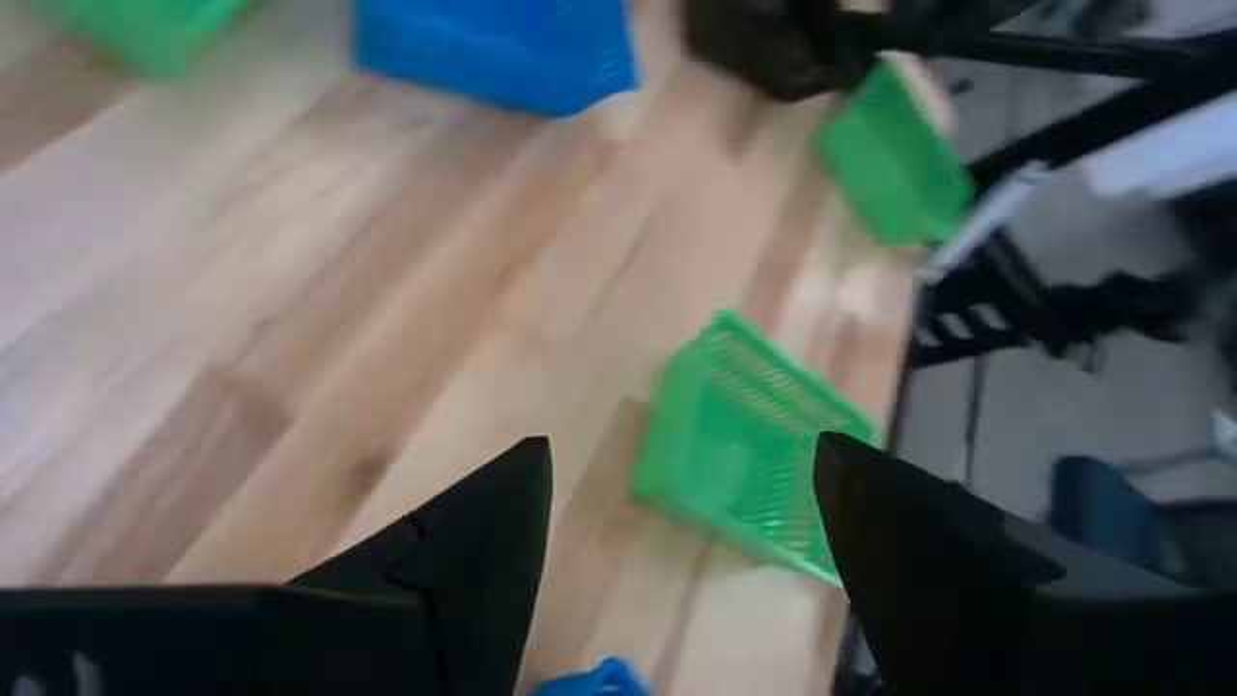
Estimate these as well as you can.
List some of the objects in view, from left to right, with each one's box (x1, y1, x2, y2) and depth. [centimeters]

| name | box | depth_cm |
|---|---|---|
| blue object | [354, 0, 638, 116] | 32.7 |
| green plastic basket | [634, 311, 877, 586] | 41.0 |
| green plastic basket | [816, 62, 974, 246] | 56.5 |
| blue object | [1048, 456, 1162, 570] | 162.1 |

